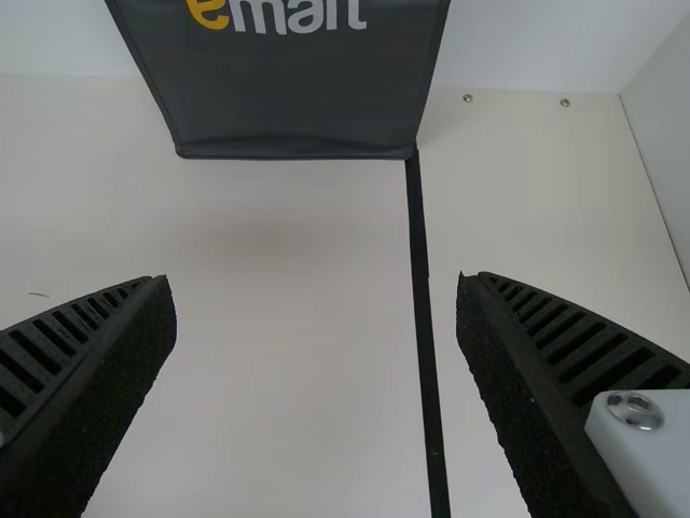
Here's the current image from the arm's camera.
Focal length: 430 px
Between the surface at (285, 323) and the surface at (2, 350), the greater distance from the camera belongs to the surface at (285, 323).
Between the surface at (276, 360) and the surface at (298, 204), the greater distance from the camera belongs to the surface at (298, 204).
The surface at (363, 289) is at a depth of 46.0 cm.
The surface at (312, 208) sits 50.1 cm from the camera.
The camera is separated from the surface at (38, 287) by 44.5 cm.
